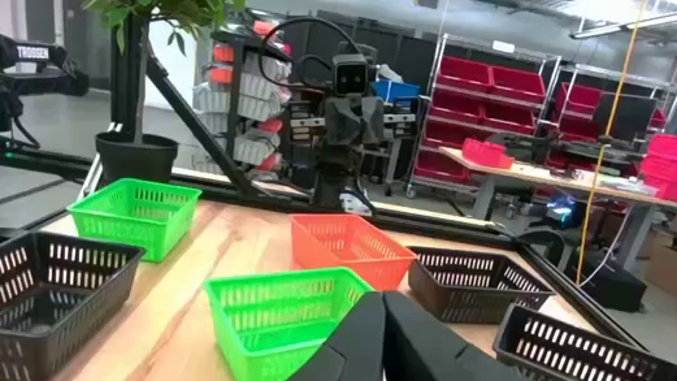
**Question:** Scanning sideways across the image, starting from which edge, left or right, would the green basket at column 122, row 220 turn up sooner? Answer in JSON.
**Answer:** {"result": "left"}

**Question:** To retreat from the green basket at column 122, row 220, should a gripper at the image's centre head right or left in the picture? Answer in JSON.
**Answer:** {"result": "right"}

